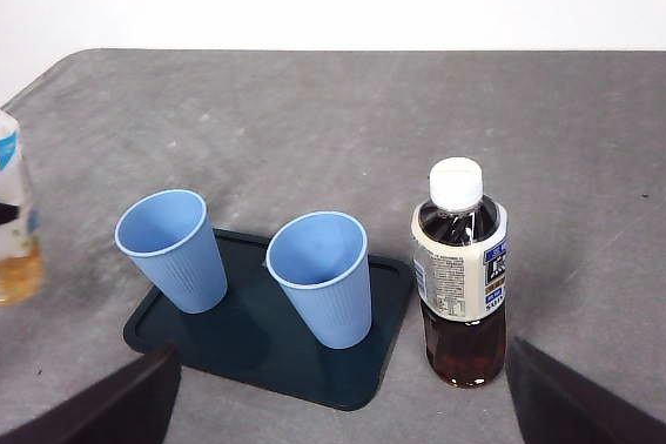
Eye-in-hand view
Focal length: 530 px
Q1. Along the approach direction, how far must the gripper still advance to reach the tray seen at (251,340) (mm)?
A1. 320 millimeters

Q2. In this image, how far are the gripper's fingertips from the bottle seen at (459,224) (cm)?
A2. 20.9 centimeters

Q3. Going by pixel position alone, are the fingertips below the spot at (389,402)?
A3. No

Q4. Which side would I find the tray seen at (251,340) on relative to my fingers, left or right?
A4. Left

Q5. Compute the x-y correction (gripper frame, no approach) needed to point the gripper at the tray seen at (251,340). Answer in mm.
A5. Left by 85 millimeters, down by 203 millimeters

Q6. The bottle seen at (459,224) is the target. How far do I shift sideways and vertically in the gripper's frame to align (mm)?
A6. Right by 70 millimeters, down by 40 millimeters

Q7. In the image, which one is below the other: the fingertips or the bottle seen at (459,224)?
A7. The fingertips

